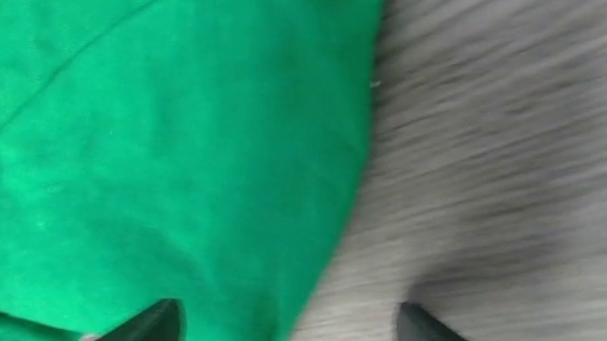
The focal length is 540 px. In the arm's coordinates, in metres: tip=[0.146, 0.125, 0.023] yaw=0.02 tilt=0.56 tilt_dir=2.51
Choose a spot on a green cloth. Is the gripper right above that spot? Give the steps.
Green cloth: at (112, 117)
Spot straight below the gripper: (302, 294)
Gap right in the image ≈ -0.063 m
Gap up in the image ≈ 0.044 m
Image right, in the arm's axes = (cos(yaw), sin(yaw)) = (cos(0.02), sin(0.02)) = (1.000, 0.020)
Image up, in the arm's axes = (-sin(yaw), cos(yaw)) = (-0.020, 1.000)
Move = gap right * image right + gap up * image up = -0.063 * (1.000, 0.020) + 0.044 * (-0.020, 1.000) = (-0.064, 0.043) m
Goal = tip + move = (0.146, 0.125) + (-0.064, 0.043) = (0.082, 0.168) m
Length of the move = sqrt((-0.064)^2 + 0.043^2) = 0.077 m
Lined up (within 0.02 m)? 0.077 >= 0.02, so no
